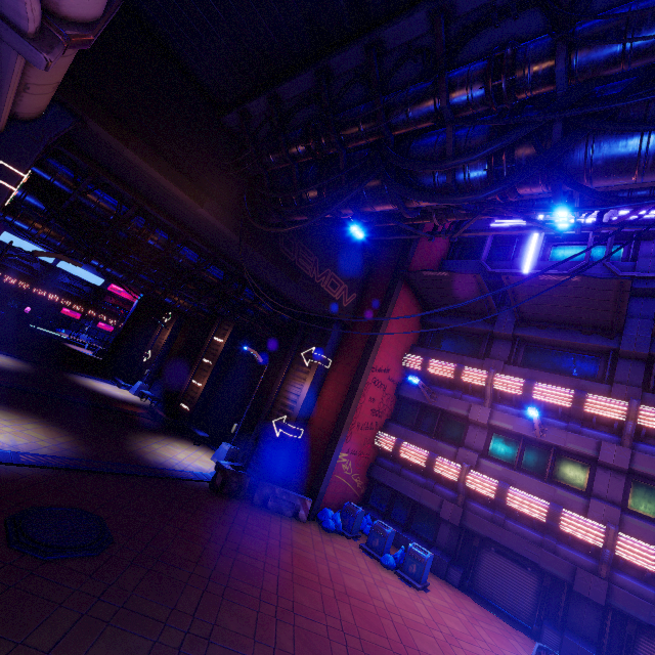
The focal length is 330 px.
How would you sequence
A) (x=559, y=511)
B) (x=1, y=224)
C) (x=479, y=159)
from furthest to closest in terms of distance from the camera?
1. (x=1, y=224)
2. (x=559, y=511)
3. (x=479, y=159)

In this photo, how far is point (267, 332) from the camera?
2028 cm

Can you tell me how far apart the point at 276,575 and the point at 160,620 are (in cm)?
381

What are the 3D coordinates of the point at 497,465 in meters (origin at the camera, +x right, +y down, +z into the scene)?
(7.66, 6.19, 14.73)

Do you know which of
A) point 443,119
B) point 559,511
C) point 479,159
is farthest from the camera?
point 559,511

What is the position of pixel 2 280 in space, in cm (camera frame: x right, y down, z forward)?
(-4341, -622, 4375)

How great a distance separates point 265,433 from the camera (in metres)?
17.3

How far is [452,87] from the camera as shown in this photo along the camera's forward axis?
658 centimetres

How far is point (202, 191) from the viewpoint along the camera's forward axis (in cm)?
1088

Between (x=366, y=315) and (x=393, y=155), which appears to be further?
(x=366, y=315)

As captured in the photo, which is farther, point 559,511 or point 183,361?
point 183,361

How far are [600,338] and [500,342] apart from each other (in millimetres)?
4032

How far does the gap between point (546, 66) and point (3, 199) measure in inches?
463

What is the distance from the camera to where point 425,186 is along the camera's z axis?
26.2ft

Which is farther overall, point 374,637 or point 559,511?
point 559,511

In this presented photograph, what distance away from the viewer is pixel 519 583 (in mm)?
13156

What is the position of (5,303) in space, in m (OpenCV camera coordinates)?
(-43.67, -3.26, 44.44)

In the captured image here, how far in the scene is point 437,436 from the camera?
17219 millimetres

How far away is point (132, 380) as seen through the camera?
93.6 ft

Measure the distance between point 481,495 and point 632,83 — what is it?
15.1 m

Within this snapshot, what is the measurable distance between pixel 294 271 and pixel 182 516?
981cm

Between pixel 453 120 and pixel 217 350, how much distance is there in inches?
799

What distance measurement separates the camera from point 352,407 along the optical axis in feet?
51.6
